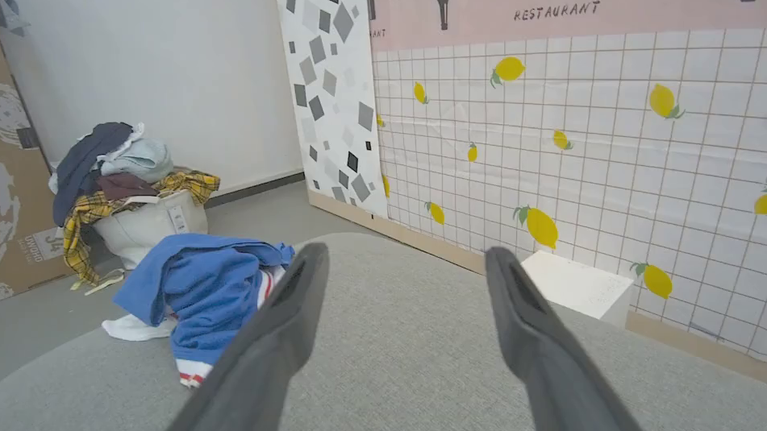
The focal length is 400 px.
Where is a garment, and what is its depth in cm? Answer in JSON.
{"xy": [75, 176], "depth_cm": 121.9}
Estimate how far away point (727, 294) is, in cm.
70.2
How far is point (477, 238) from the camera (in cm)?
111.1
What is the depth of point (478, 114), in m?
0.974
